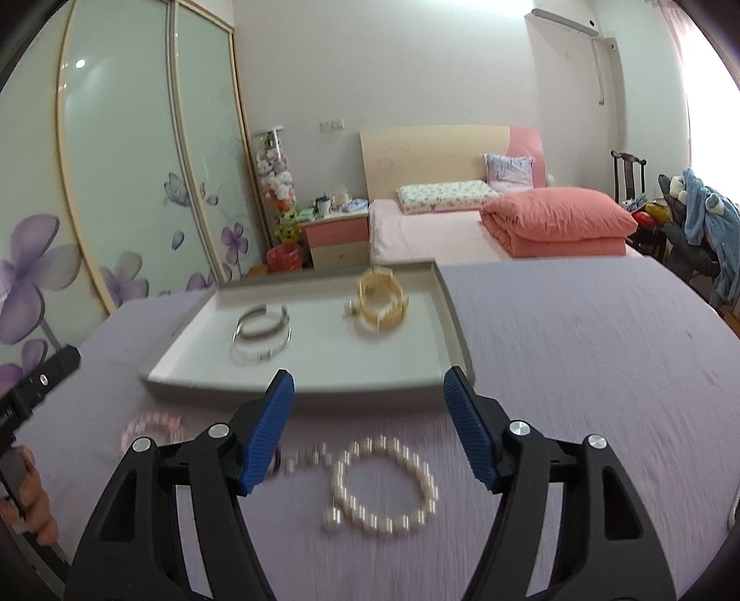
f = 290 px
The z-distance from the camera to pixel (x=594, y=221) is 0.911 meters.
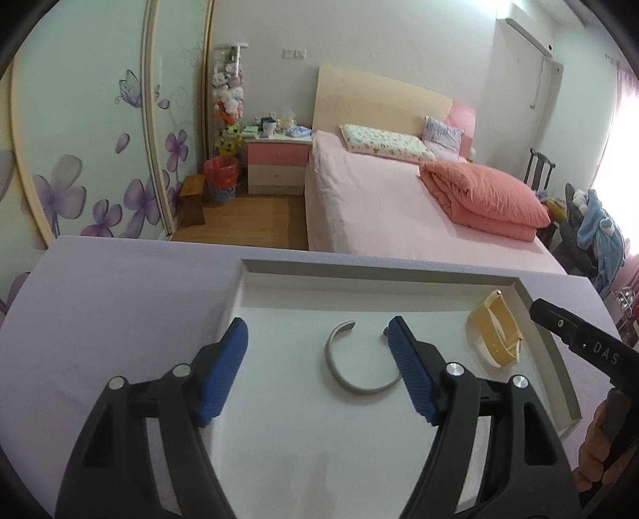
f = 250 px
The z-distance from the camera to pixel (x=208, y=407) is 0.062 meters.
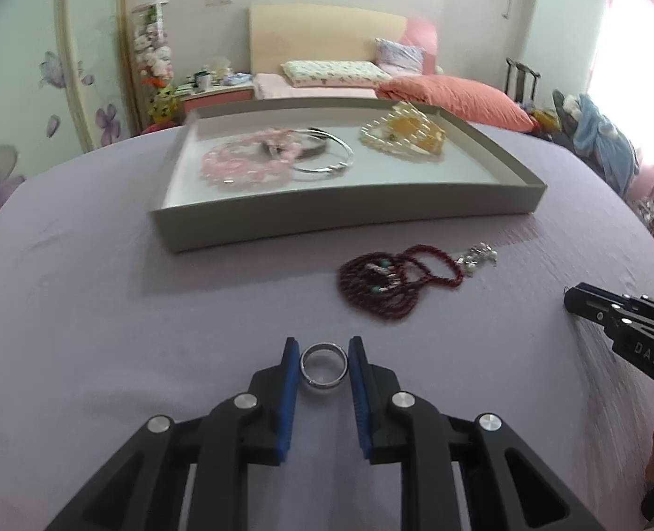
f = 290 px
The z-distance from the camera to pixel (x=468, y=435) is 0.061 meters.
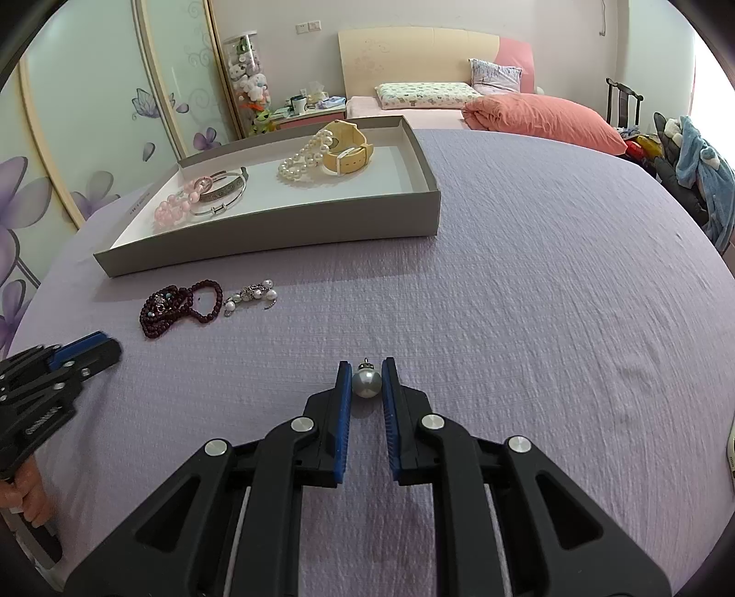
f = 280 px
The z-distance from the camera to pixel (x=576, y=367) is 0.117 meters.
